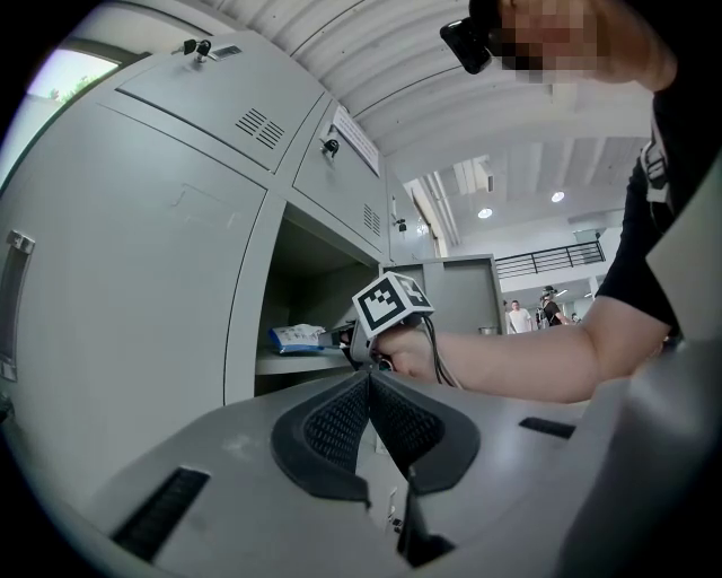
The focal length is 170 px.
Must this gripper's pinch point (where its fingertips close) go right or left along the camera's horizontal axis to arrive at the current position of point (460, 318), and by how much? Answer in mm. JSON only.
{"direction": "right", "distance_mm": 189}

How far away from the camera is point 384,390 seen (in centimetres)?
9.0

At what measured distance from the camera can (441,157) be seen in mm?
1214

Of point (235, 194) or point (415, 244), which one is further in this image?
point (415, 244)

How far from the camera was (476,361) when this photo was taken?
17.2cm

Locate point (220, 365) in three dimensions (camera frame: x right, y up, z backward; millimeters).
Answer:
(-129, -70, -120)

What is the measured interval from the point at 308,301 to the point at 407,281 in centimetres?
40.1

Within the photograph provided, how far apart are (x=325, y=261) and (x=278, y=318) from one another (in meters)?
0.304

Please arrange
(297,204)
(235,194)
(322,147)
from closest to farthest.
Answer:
(235,194) → (297,204) → (322,147)

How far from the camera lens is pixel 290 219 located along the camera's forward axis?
231 mm

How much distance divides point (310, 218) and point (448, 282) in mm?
295

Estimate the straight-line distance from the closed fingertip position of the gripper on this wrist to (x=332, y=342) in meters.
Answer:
0.165

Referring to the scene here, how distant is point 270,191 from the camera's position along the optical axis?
0.185 m

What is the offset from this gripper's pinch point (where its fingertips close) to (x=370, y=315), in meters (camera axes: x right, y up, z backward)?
(0.002, 0.019, -0.105)

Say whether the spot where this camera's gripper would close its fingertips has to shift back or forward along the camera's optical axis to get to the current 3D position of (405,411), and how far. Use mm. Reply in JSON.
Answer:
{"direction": "back", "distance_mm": 37}

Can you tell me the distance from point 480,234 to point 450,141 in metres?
5.483

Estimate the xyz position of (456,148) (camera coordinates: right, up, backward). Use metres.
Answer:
(0.810, 1.219, -1.121)

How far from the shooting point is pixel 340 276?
1.624ft

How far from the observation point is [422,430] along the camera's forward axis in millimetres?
61

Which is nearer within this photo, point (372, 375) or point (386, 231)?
point (372, 375)

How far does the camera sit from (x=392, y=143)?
1.345m

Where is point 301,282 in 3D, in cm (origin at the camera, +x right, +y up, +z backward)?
(-22.6, 2.1, -60.7)

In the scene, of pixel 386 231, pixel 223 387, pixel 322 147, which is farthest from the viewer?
pixel 386 231

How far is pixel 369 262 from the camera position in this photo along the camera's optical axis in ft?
1.252

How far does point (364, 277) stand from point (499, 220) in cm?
667.9

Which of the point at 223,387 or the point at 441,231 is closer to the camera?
the point at 223,387

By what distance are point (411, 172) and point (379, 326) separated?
1701mm
